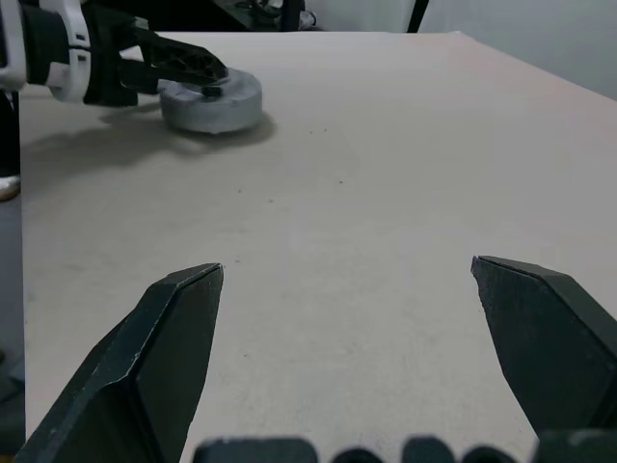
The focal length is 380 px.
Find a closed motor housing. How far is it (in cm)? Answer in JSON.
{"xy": [210, 101], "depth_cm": 29.9}
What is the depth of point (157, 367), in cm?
6.3
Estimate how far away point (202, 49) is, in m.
0.294
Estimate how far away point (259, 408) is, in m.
0.156
